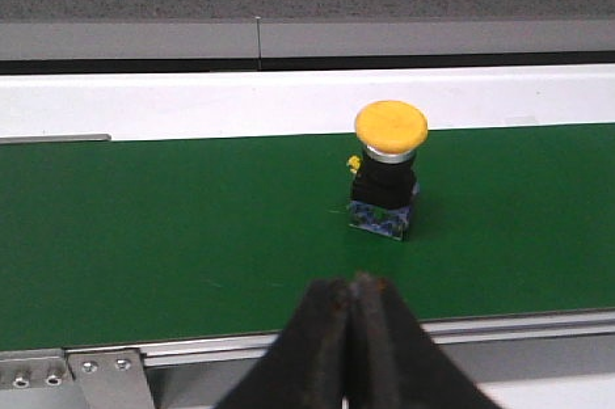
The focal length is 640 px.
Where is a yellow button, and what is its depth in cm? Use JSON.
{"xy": [391, 127], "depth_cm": 32.8}
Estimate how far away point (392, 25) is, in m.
0.577
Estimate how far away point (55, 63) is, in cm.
57.2
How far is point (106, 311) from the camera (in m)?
0.326
